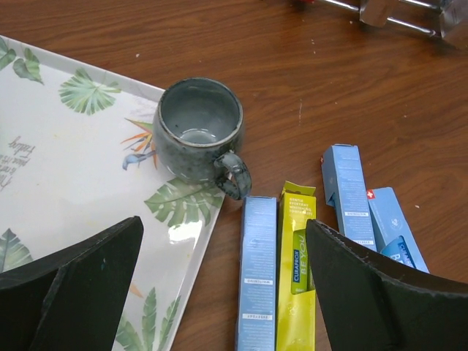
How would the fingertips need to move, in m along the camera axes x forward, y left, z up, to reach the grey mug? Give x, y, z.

0.200, 0.040, 0.083

